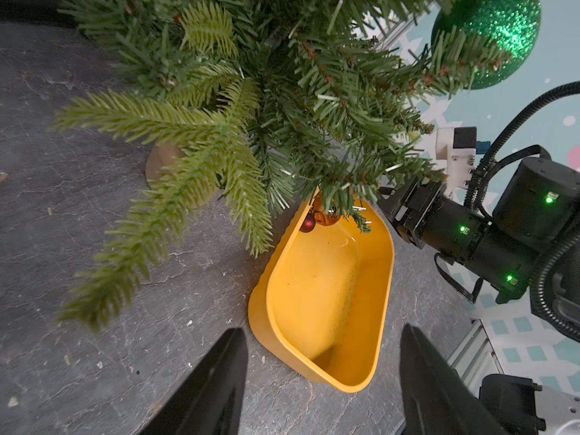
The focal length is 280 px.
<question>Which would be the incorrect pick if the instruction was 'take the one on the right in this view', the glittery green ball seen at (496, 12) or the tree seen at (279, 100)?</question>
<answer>the tree</answer>
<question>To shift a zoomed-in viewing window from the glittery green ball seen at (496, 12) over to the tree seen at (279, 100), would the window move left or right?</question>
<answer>left</answer>
